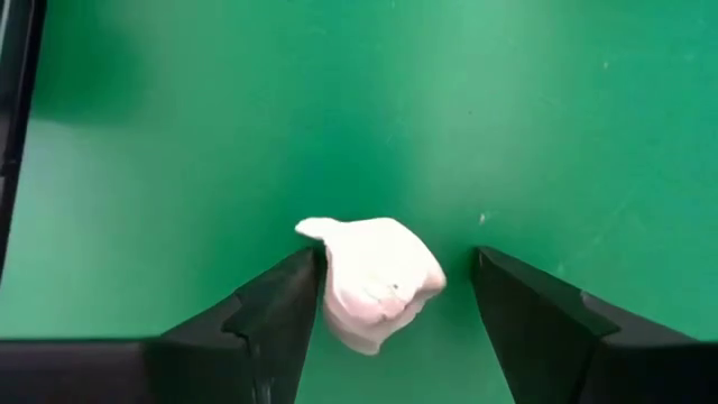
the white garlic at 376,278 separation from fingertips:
18 mm
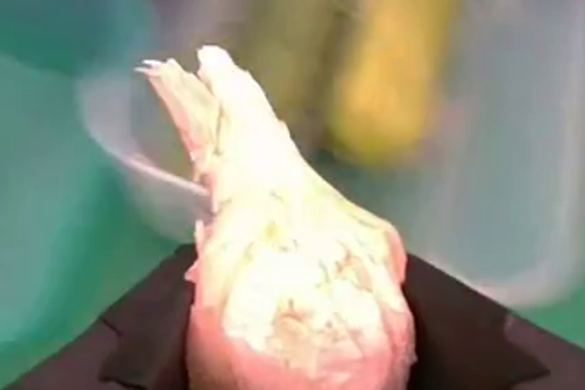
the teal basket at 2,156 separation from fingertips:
163 mm
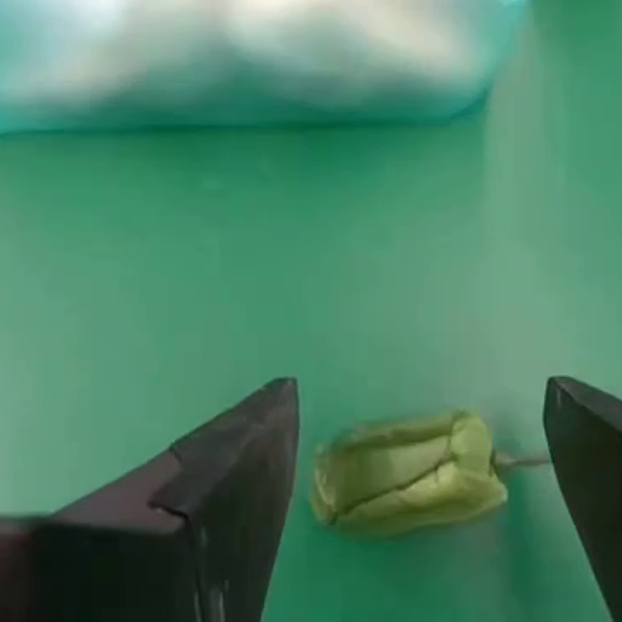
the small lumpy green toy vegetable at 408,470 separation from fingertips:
16 mm
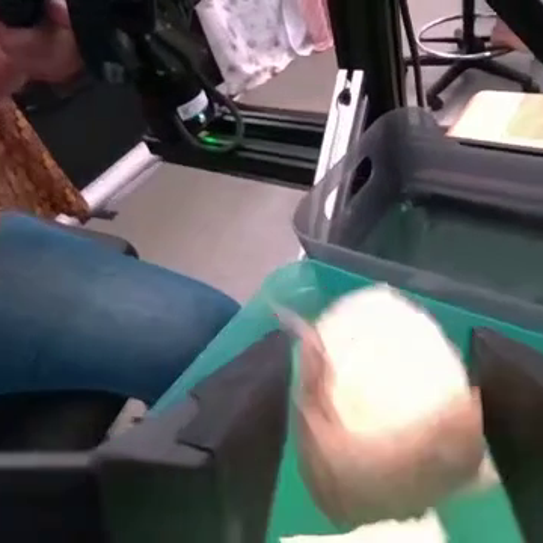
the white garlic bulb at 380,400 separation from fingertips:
15 mm
